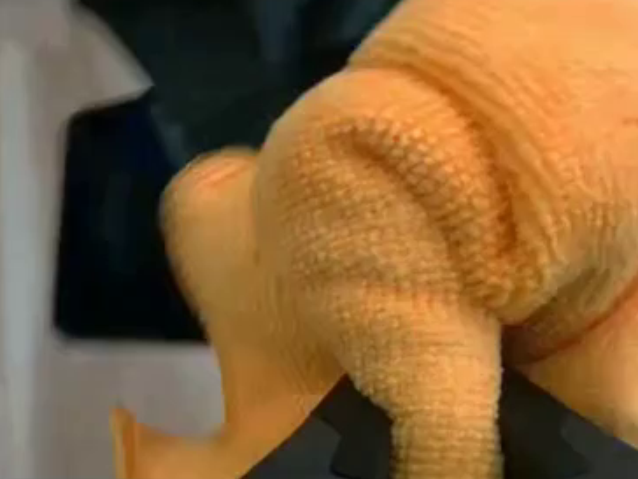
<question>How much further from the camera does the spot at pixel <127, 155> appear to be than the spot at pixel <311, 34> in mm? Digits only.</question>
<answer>200</answer>
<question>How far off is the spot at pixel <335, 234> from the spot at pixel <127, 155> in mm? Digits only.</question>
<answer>311</answer>
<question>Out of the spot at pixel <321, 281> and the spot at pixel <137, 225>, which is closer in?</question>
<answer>spot at pixel <321, 281></answer>
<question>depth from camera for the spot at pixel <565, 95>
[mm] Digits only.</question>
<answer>77</answer>
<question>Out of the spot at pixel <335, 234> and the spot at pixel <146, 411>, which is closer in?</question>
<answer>spot at pixel <335, 234></answer>
